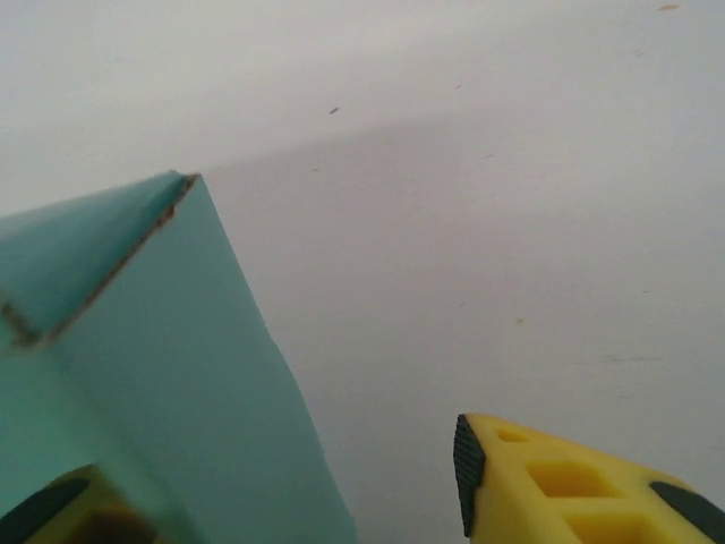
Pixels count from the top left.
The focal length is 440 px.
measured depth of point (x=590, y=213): 5.4 inches.
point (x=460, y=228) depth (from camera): 5.8 inches.
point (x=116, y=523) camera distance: 2.4 inches.
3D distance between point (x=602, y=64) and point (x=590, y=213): 2.3 inches.
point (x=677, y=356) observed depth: 4.7 inches.
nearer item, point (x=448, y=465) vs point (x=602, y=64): Point (x=448, y=465).
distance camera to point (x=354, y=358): 5.6 inches.
